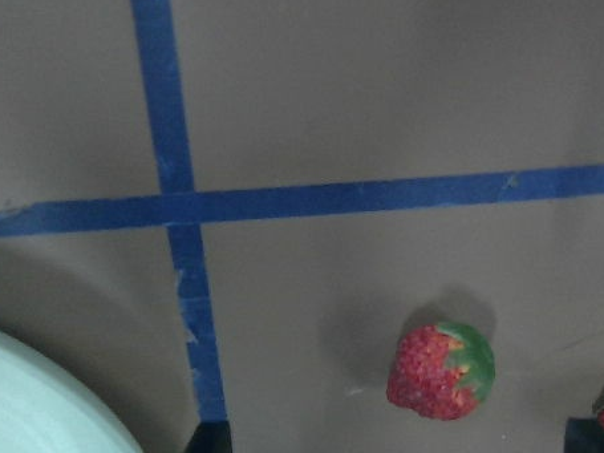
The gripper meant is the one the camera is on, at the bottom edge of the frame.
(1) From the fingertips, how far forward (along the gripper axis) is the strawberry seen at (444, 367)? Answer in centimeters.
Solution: 3.3 cm.
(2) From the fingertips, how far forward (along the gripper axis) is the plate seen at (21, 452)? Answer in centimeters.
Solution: 4.0 cm.
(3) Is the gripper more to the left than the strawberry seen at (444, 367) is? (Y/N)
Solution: Y
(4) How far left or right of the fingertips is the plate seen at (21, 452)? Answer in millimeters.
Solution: Best guess: 122 mm to the left.
